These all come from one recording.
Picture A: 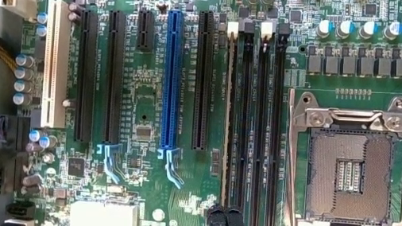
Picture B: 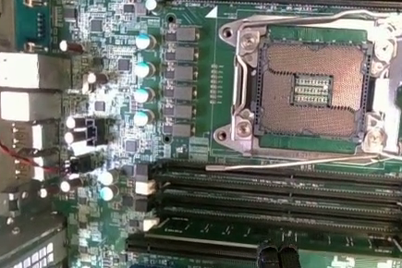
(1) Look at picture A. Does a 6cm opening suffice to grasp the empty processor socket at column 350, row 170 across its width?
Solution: Yes
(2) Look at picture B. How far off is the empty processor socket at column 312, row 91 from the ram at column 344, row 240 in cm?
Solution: 8.1
